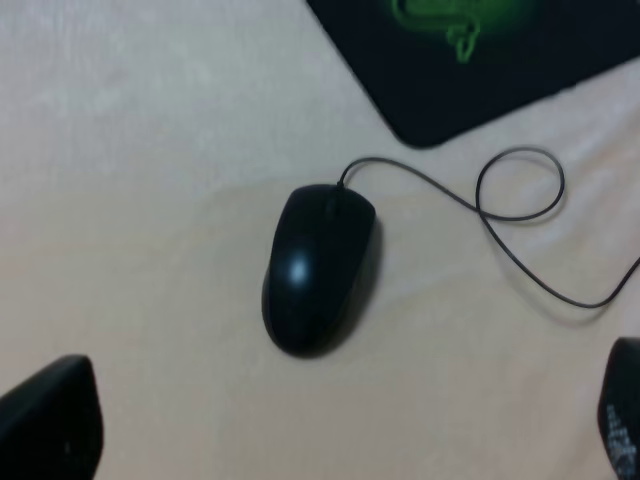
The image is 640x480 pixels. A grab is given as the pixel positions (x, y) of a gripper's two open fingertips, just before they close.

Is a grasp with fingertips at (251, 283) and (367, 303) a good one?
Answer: Yes

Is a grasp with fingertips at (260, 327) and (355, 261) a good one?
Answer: No

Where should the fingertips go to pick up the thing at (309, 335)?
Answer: [[254, 252], [376, 281]]

